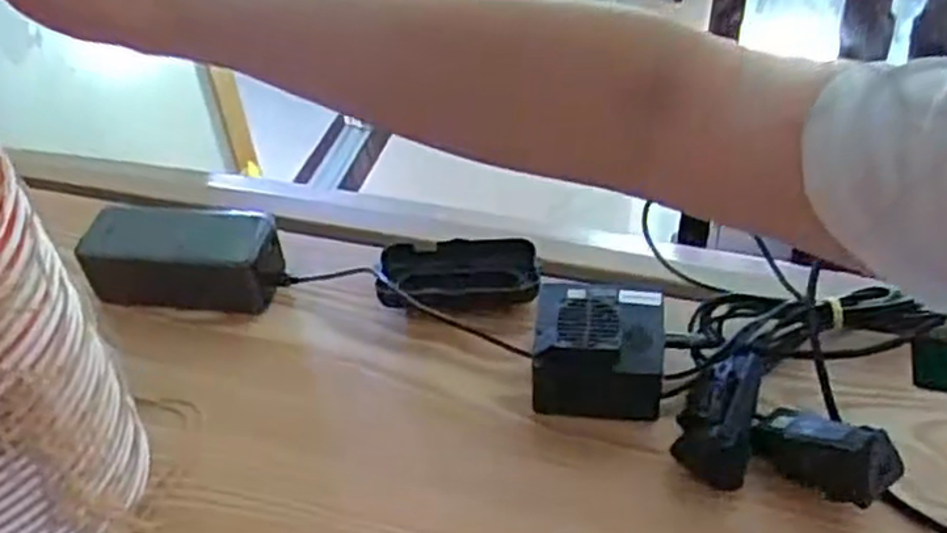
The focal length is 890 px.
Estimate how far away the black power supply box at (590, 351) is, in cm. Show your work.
Endpoints: (598, 284), (598, 418)
Physical size ≈ 8.1 cm
Apparent size = 418 - 284 = 134 px
Depth = focal length × physical size / apparent size = 890 × 8.1 / 134 = 53.8 cm
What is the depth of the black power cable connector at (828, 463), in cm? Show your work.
Endpoints: (752, 437), (903, 474)
Physical size ≈ 8.4 cm
Apparent size = √((903 - 752)² + (474 - 437)²) = 155 px
Depth = focal length × physical size / apparent size = 890 × 8.4 / 155 = 48.2 cm
